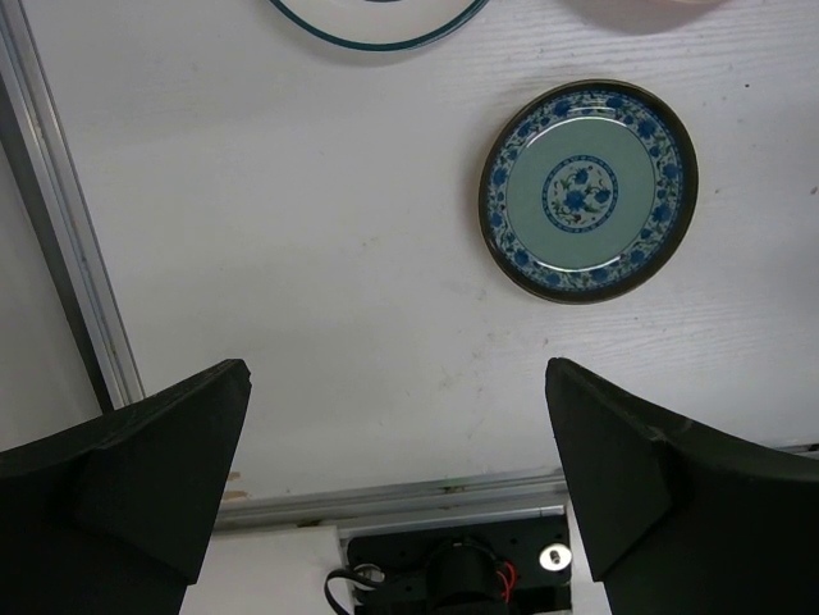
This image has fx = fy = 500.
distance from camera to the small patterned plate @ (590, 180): 35.0 centimetres
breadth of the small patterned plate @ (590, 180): 14.9 centimetres
